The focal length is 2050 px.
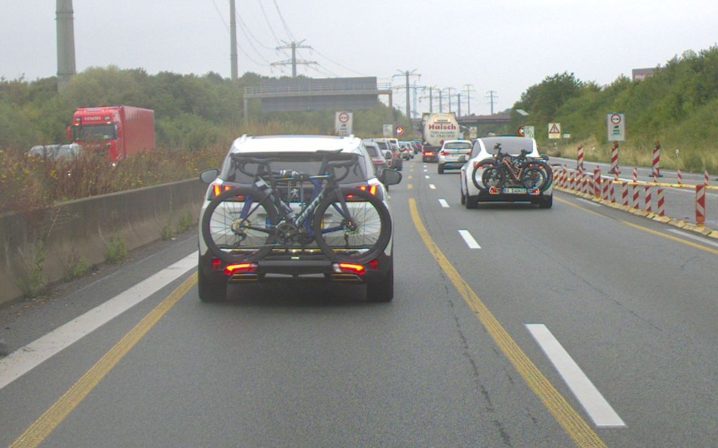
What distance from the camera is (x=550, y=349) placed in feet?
49.0

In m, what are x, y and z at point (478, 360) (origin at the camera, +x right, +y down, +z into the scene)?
(0.83, 0.94, 14.21)

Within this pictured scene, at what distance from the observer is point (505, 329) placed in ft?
54.2

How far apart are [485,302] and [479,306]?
1.48 feet

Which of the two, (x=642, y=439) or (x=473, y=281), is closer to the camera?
(x=642, y=439)

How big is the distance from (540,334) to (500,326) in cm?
80

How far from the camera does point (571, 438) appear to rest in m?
10.5

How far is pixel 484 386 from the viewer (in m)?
12.5

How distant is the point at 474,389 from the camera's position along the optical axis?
12.8 meters

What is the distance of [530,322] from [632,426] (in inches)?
242

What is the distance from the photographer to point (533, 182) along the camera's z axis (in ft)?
145

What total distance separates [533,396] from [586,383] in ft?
2.68

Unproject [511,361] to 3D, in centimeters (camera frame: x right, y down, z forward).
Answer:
(105, 94, 1412)

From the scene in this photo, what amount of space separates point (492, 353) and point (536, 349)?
576 mm

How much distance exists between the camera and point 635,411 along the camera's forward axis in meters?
11.6

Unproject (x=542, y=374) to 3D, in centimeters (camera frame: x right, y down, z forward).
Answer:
(119, 97, 1335)

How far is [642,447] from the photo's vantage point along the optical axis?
1038cm

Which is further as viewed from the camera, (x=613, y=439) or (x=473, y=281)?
(x=473, y=281)

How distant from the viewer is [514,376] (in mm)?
13427

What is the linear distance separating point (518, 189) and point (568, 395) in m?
31.0
